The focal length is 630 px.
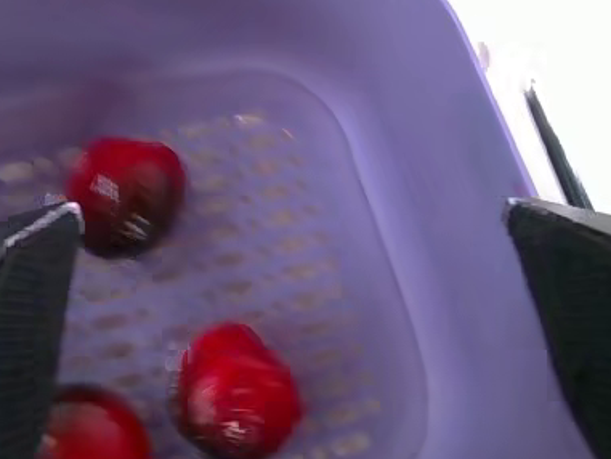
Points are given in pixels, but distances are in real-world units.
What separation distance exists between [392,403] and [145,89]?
0.370 ft

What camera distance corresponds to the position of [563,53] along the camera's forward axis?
8.88 inches

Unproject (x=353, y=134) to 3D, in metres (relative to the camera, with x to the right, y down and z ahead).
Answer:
(0.015, -0.030, 0.193)

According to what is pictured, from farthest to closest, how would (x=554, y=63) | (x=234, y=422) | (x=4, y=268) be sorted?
(x=554, y=63)
(x=234, y=422)
(x=4, y=268)

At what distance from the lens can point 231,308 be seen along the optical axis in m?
0.177

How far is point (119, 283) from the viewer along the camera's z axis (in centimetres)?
17.0

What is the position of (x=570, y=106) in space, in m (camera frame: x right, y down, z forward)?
(0.090, -0.042, 0.221)

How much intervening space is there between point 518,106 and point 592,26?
46mm

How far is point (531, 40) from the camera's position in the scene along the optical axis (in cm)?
22.4

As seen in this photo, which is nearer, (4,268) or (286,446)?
(4,268)

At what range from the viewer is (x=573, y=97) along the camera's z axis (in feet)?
0.729

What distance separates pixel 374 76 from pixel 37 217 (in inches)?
4.56

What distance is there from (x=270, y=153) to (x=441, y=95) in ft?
0.187

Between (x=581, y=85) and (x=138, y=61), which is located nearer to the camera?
(x=138, y=61)

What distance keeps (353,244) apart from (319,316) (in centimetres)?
2.4

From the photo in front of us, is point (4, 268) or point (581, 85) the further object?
point (581, 85)

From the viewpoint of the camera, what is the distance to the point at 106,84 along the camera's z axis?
17.5cm

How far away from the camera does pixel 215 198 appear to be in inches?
7.17

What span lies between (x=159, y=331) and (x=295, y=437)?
0.151 feet

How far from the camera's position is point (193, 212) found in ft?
0.589

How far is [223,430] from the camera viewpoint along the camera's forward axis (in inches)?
6.05

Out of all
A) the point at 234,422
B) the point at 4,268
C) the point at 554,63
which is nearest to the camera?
the point at 4,268

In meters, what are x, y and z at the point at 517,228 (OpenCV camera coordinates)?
(0.033, 0.000, 0.102)
